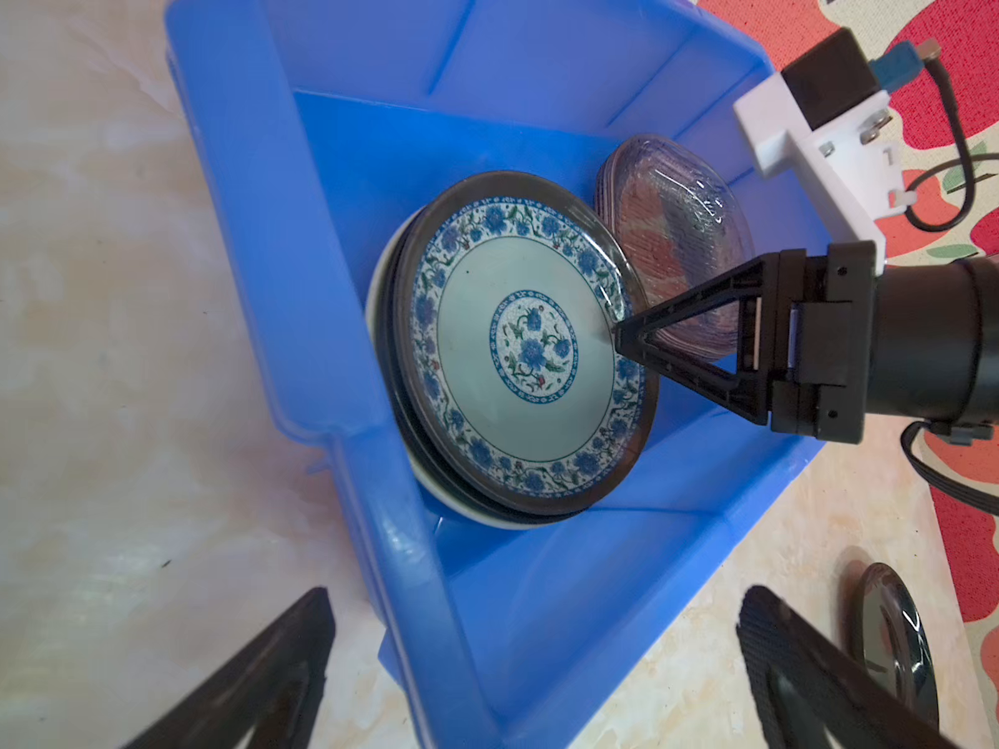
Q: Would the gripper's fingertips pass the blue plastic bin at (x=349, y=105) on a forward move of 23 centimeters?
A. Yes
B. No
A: A
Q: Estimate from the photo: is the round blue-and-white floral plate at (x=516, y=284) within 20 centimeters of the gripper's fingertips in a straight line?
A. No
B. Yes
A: B
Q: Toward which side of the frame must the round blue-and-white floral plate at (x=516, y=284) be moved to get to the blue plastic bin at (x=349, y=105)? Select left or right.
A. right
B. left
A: B
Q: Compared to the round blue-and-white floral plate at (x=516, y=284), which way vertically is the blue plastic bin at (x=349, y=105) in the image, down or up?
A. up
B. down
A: A
